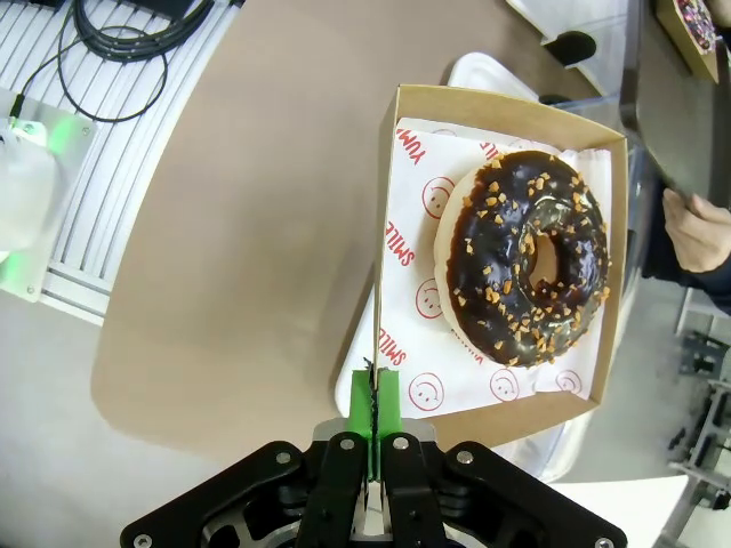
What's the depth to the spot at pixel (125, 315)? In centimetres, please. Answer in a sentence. From where the picture was taken, the spot at pixel (125, 315) is about 34.6 centimetres away.
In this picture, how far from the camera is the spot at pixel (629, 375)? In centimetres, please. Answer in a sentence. From the lens, the spot at pixel (629, 375) is about 224.3 centimetres away.
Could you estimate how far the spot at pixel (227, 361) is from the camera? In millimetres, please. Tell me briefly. The depth of the spot at pixel (227, 361) is 391 millimetres.
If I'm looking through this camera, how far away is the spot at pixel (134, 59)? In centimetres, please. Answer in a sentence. Looking through the camera, the spot at pixel (134, 59) is about 41.9 centimetres away.
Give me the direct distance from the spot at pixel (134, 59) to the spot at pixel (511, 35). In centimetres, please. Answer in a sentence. Taking depth into account, the spot at pixel (134, 59) and the spot at pixel (511, 35) are 50.6 centimetres apart.
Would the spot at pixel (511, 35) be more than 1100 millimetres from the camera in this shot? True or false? false
